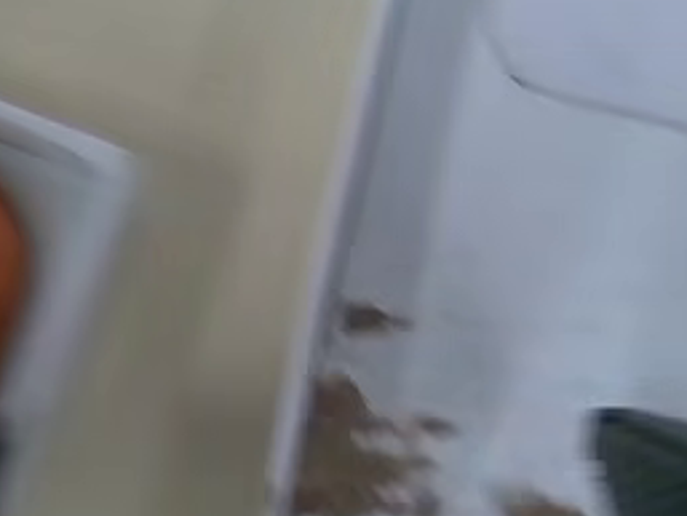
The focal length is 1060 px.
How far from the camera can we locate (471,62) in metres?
0.126

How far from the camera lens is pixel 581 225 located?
12.2 cm

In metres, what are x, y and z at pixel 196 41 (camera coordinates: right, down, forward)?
(-0.017, -0.025, 0.126)

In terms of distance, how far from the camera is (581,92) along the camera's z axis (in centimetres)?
12.6

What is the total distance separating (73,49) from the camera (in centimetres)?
12.4

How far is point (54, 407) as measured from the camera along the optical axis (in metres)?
0.110

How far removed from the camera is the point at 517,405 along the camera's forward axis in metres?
0.116

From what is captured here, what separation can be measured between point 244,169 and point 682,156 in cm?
4.9

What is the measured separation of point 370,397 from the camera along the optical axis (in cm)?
11.5

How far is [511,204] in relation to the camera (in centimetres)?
12.2

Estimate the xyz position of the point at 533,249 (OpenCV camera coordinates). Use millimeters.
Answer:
(21, -1, 121)

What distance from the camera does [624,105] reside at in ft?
0.412

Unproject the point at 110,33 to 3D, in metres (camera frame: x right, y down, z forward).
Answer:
(-0.027, -0.026, 0.125)
